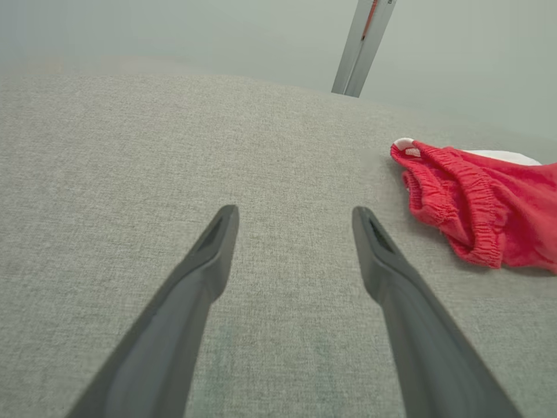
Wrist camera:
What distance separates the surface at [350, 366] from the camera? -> 15.0 cm
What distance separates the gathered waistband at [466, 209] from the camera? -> 20.6 cm
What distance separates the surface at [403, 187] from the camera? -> 25.2 cm
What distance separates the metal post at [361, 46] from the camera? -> 63.4 cm
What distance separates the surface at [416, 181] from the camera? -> 22.9 cm
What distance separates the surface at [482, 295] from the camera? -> 19.0 cm
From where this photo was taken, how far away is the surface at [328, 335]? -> 15.8 cm
